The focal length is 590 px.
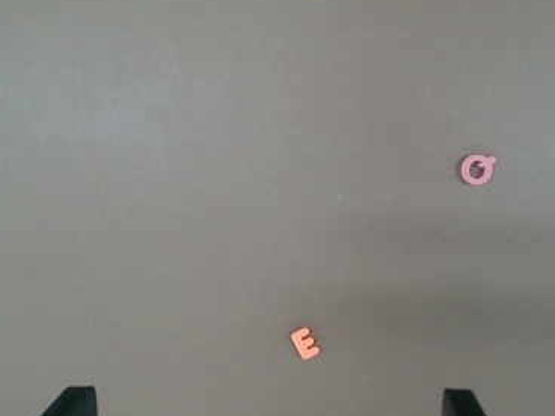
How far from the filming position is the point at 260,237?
0.631 m

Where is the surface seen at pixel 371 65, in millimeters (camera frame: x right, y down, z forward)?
(100, -151, 612)

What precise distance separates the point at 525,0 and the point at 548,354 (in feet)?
1.264

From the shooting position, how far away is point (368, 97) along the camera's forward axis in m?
0.615

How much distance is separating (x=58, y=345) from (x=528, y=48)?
599 mm

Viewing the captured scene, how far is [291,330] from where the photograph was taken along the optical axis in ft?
2.094

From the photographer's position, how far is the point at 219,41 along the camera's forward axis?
0.615m

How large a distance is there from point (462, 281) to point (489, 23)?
277mm

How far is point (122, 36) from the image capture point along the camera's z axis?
0.618 m

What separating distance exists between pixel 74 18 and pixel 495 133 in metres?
0.461

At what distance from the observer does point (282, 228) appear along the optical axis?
24.78 inches

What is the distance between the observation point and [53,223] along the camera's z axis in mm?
636

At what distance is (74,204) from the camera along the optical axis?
634mm

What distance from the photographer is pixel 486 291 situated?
62.7cm

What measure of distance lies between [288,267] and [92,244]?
0.212 m

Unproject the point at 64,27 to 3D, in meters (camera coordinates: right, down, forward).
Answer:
(-0.223, -0.189, 0.619)

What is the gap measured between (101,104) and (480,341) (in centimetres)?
48.1

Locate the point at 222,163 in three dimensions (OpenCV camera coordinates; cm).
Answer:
(-5.8, -4.7, 62.6)
